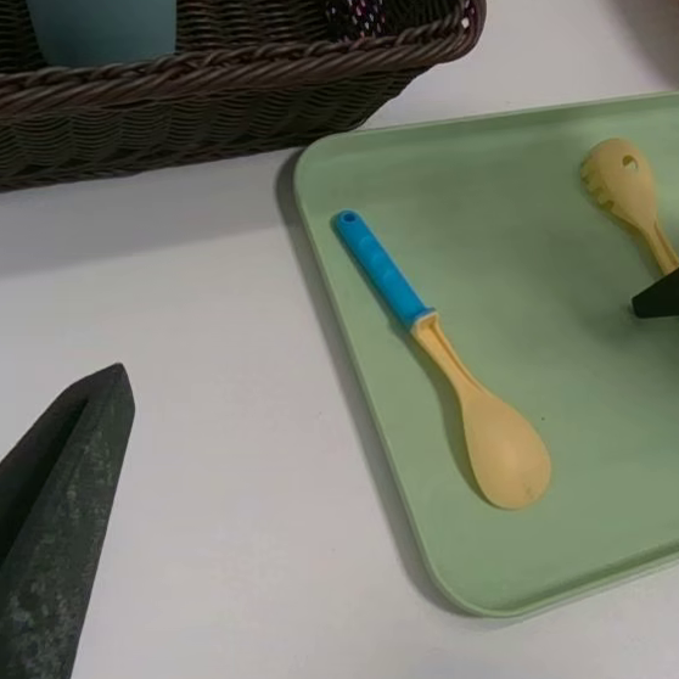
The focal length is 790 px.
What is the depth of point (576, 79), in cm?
50.3
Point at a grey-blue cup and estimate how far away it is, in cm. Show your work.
Position in the image: (104, 15)
Edge pixels: (32, 20), (175, 20)
Size in the image = 175 - 32 = 143 px
Actual size ≈ 6.5 cm
Depth = focal length × actual size / size in the image = 790 × 6.5 / 143 = 35.9 cm
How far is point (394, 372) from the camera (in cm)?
39.2
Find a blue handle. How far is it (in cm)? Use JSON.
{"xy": [380, 268], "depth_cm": 40.3}
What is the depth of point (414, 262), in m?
0.420
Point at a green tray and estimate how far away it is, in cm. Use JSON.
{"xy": [515, 256], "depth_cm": 43.5}
